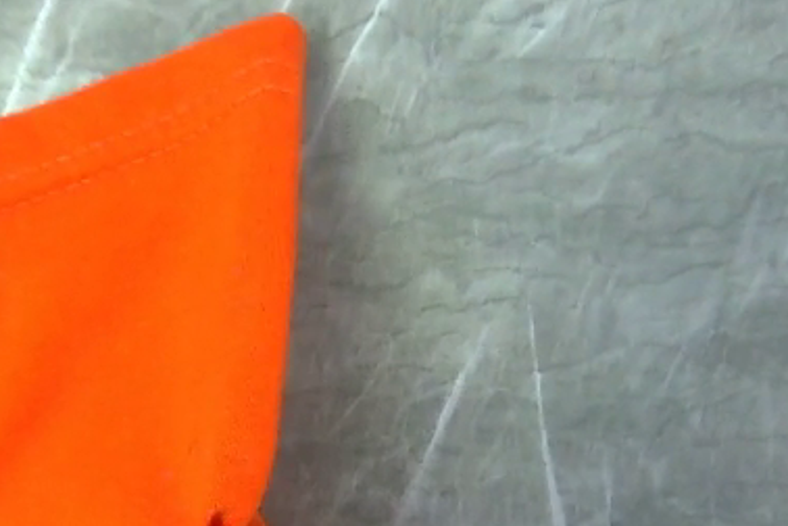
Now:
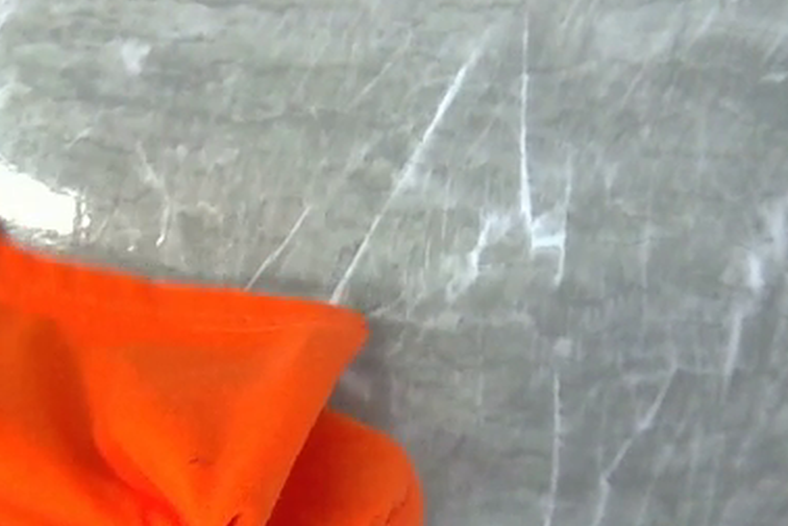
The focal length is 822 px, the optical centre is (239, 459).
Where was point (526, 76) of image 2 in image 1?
[539, 374]
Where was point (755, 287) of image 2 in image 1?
out of view
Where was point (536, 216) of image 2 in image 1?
out of view
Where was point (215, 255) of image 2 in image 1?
out of view
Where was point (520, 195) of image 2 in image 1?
[550, 508]
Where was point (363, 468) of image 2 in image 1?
out of view
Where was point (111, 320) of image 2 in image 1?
out of view
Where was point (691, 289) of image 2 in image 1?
out of view
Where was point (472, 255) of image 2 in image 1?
out of view
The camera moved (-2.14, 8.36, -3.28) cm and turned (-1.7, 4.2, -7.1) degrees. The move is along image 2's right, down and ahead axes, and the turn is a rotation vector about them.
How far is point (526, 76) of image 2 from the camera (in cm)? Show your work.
Same point in image 1: (539, 374)
Lens distortion: small
With the camera's turn undone = (539, 374) rotated by (1.7, -4.2, 7.1) degrees = (483, 385)
Shift in y = 385 - 76 = 309 px
Pixels from centre = 385 - 459 = -74 px
Depth = (focal length · move down - pixels from centre · move ahead) / shift = (822 · 8.36 - (-74) · (-3.28)) / 309 = (6871.92 - 242.72) / 309 = 6629.2 / 309 = 21.5 cm
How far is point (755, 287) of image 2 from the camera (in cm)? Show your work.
Same point in image 1: out of view, so can't triangulate
Depth by eye ≈ 22.1 cm
